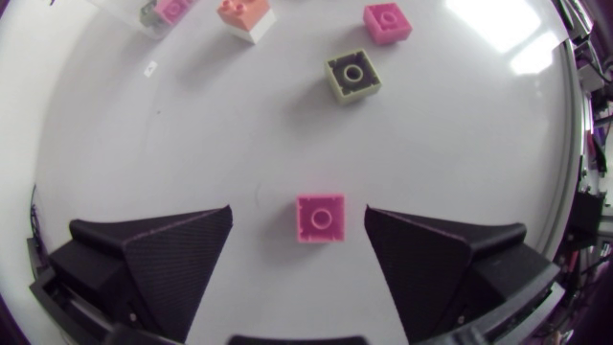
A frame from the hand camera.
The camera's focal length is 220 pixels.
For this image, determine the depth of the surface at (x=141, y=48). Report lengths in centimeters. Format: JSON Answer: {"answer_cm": 19.9}
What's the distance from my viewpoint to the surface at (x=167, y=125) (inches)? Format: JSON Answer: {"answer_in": 7.1}
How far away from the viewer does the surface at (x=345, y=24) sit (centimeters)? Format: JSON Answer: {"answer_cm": 16.7}
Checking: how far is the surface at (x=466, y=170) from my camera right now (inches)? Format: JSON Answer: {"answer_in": 5.7}
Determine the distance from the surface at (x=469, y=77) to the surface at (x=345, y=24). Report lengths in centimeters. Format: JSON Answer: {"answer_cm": 13.0}
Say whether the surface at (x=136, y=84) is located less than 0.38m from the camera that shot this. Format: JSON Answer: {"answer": true}
